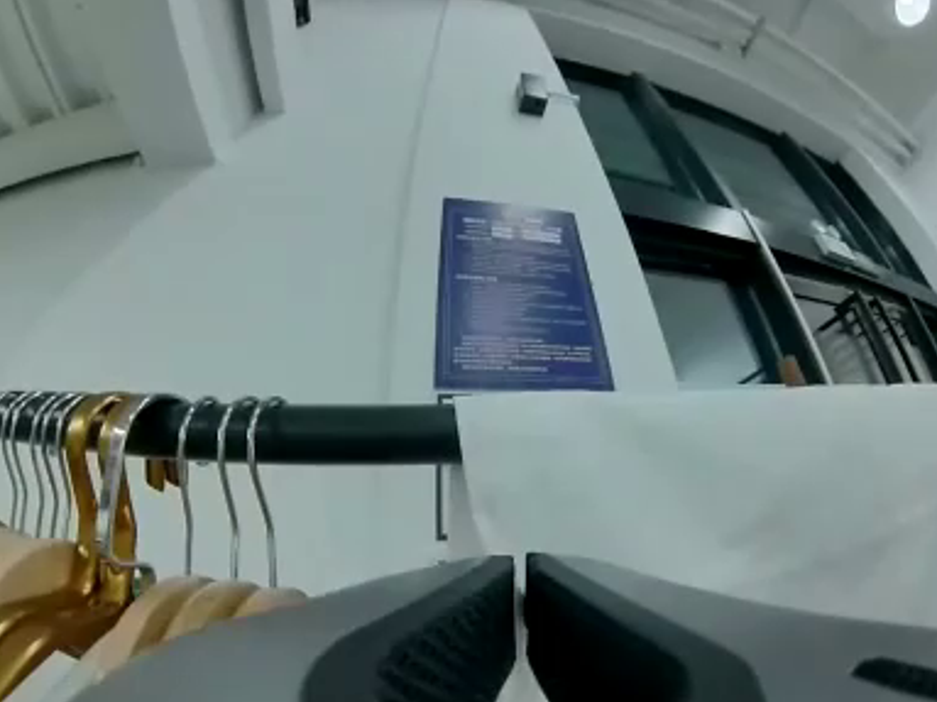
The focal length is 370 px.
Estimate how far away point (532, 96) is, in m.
0.976
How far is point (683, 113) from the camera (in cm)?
251.3
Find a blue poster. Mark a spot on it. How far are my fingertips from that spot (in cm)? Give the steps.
Where the fingertips would meet: at (542, 545), depth ≈ 11.0 cm
Blue poster: at (517, 309), depth ≈ 64.7 cm
Ahead = object depth - fingertip depth = 64.7 - 11.0 = 53.7 cm
Right of the fingertips ≈ -0.7 cm
Down from the fingertips ≈ -17.1 cm
Total distance = √(ahead² + right² + down²) = √(53.7² + (-0.7)² + (-17.1)²) = 56.4 cm
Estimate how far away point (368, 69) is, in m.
1.036
